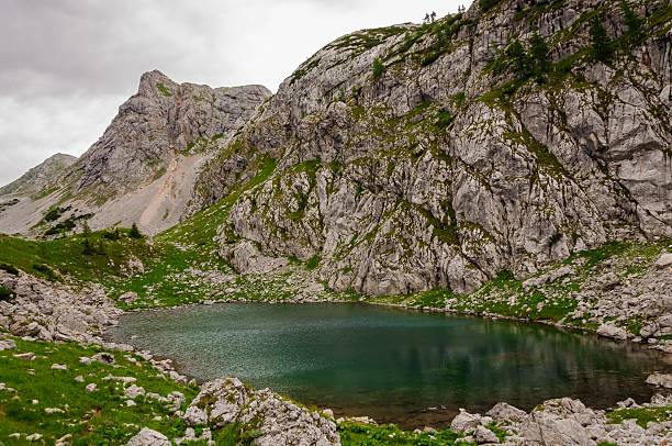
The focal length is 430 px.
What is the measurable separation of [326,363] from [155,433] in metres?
30.8

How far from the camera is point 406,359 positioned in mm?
50188

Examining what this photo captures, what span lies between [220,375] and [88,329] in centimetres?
2540

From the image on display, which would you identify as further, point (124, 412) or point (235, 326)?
point (235, 326)

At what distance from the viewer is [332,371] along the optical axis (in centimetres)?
4588

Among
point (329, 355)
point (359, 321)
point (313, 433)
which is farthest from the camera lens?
point (359, 321)

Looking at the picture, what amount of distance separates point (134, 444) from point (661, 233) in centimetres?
8965

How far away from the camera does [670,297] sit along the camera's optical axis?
2042 inches

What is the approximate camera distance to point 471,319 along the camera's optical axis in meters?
73.1

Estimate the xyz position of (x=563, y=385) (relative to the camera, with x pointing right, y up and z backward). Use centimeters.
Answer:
(2075, -1475, -3897)

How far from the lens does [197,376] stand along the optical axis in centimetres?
4381

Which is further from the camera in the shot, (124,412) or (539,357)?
(539,357)

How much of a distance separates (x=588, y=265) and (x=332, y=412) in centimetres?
6135

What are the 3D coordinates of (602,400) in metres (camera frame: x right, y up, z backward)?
(21.47, -14.30, -34.50)

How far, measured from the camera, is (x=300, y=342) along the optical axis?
60219 mm

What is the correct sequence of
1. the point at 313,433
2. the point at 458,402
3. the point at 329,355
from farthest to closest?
the point at 329,355
the point at 458,402
the point at 313,433

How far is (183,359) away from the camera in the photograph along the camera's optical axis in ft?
166

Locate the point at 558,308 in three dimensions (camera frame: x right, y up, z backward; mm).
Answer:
(34454, -13186, -66312)

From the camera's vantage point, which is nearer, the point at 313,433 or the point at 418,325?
the point at 313,433

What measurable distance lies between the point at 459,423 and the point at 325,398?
1419cm

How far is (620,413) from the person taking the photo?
1155 inches

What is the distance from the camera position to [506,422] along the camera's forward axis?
27.2 metres

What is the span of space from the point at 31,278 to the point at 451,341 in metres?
64.9
